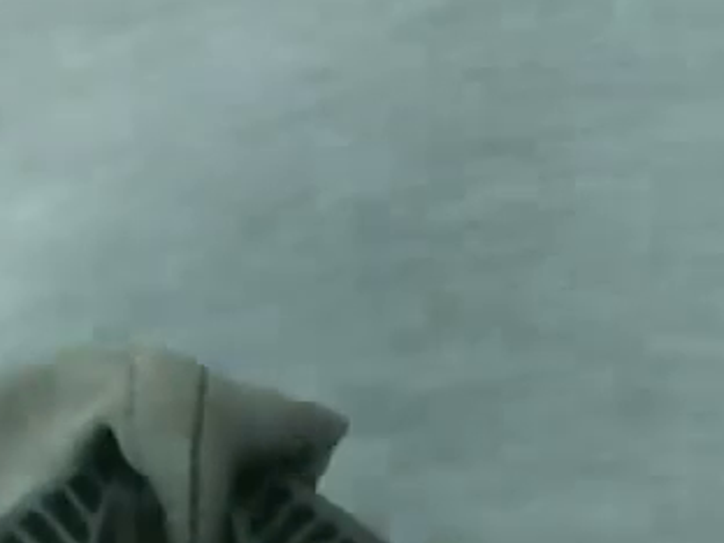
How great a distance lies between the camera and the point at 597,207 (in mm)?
355

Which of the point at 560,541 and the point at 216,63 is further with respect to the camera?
the point at 216,63

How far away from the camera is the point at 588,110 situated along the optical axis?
0.366m

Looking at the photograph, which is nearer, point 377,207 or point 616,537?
point 616,537

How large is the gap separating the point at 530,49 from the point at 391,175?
0.067 metres

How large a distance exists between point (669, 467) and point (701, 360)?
1.39 inches

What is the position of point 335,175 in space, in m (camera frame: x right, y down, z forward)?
(-0.009, -0.033, 0.360)

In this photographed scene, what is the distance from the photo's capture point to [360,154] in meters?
0.363

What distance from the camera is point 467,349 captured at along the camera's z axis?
34.0 centimetres

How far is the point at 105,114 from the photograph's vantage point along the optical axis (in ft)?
1.213

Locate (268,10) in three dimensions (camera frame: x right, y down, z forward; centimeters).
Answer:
(-3.4, -9.5, 38.2)

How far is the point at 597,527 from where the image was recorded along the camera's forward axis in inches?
12.66

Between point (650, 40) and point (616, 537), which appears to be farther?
point (650, 40)

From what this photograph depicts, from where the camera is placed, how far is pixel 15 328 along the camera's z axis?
0.344 metres

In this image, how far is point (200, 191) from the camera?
359mm

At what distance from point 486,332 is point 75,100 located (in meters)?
0.167

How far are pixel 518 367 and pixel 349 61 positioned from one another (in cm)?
12.3

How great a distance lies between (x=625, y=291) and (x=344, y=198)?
9.5 cm

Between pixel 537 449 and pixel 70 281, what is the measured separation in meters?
0.162

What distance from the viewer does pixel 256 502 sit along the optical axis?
0.117 metres

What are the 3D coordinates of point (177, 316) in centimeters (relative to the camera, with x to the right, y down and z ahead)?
(-6.1, 1.5, 34.5)
